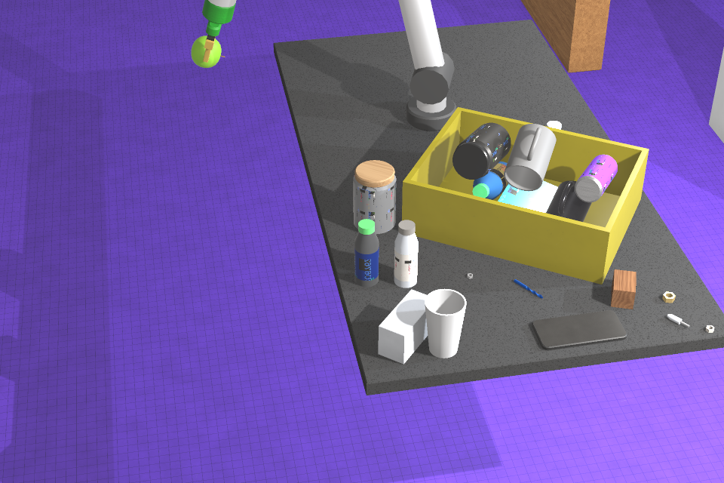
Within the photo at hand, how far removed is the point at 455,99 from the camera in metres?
2.776

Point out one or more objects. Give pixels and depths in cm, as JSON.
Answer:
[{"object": "bottle", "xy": [406, 255], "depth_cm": 218.9}]

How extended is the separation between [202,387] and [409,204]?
3.072 feet

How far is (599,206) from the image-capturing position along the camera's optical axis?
243.4cm

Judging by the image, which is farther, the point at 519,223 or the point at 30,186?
the point at 30,186

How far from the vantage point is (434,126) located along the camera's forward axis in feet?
8.719

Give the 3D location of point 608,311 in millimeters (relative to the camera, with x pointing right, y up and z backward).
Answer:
(440, -125, -2168)

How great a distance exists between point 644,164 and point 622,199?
0.545 ft

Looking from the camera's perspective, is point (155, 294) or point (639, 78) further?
point (639, 78)

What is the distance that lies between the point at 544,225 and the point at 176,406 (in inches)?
45.36

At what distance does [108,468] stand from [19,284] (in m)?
0.756

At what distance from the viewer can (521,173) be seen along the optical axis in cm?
241.0

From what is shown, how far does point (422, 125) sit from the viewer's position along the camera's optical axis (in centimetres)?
266.0

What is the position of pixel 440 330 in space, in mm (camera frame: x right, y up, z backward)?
(132, -150, -2038)

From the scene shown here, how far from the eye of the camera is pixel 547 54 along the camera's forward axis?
2.946m

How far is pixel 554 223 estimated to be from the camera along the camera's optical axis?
2208 millimetres

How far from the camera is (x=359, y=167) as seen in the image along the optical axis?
2.327m

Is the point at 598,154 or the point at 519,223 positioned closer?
the point at 519,223
